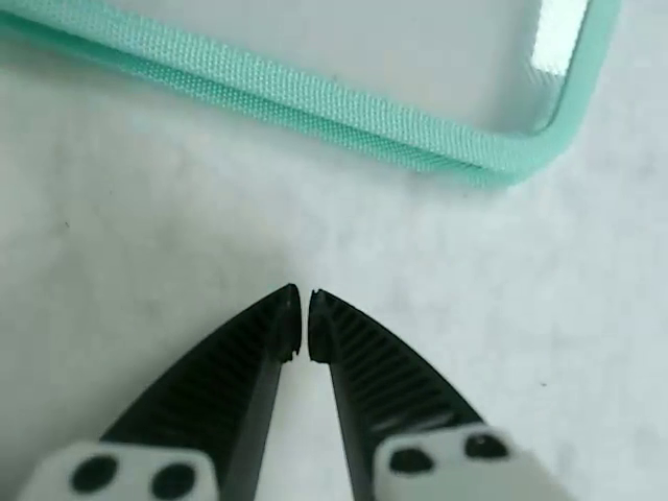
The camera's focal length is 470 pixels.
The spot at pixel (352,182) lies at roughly 159 mm from the camera.
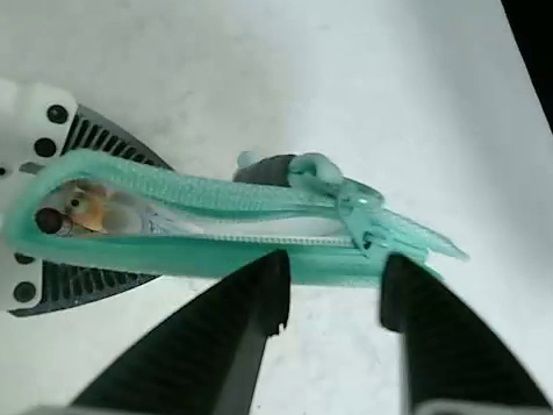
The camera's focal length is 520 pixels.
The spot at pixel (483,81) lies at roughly 440 mm from the camera.
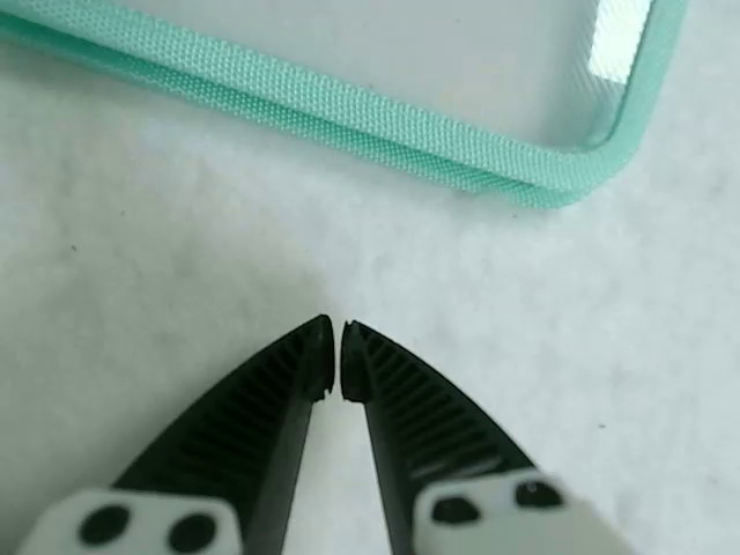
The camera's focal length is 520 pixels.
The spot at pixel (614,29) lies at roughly 170 mm from the camera.
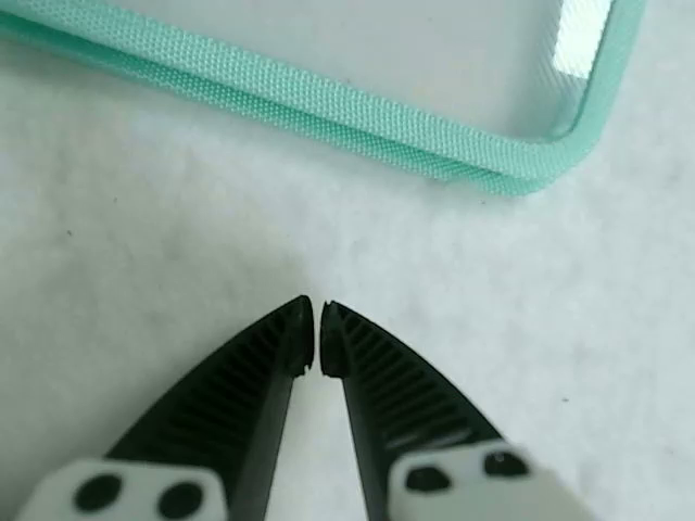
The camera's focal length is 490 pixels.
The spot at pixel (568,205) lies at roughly 167 mm from the camera.
